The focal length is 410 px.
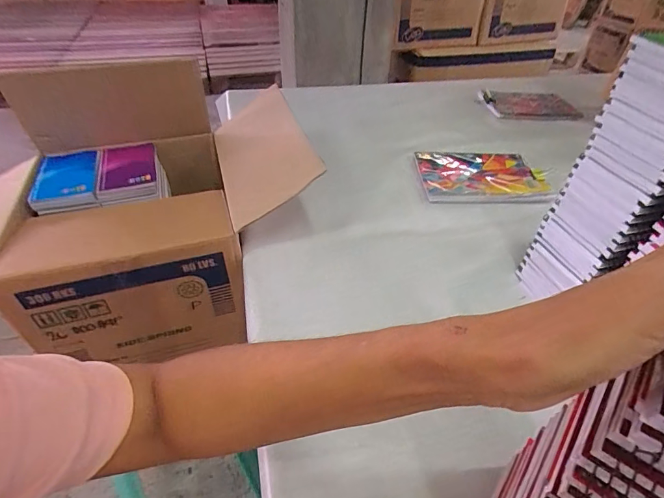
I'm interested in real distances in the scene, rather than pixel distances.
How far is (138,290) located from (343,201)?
31.3 cm

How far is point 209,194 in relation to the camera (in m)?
0.594

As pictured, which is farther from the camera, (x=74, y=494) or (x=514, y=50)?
(x=514, y=50)

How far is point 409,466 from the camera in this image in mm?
353

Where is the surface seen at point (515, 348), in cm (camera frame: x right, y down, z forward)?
(6.8, 3.7, 15.2)

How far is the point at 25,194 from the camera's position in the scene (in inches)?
22.78

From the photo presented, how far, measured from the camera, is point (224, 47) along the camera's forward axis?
101.37 inches

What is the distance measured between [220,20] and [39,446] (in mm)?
2810

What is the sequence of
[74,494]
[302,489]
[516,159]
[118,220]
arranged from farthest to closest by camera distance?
[74,494], [516,159], [118,220], [302,489]

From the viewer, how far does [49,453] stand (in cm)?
22.1

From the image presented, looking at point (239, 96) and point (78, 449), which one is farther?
point (239, 96)

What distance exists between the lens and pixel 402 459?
35.7 cm

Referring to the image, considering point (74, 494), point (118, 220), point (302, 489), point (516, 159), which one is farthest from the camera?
point (74, 494)

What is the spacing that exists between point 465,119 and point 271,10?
2044 mm

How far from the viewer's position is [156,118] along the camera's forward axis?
2.121 feet

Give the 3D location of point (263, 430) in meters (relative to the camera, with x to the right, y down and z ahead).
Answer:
(-0.041, 0.109, 0.245)

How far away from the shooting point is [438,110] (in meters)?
0.906

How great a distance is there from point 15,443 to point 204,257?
1.016 feet

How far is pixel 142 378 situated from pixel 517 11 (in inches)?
47.21

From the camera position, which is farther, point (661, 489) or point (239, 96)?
point (239, 96)

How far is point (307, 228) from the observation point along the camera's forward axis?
587 mm

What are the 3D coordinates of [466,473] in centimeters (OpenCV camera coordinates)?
(11.5, 19.2, 35.0)

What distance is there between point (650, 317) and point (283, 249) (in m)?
0.466
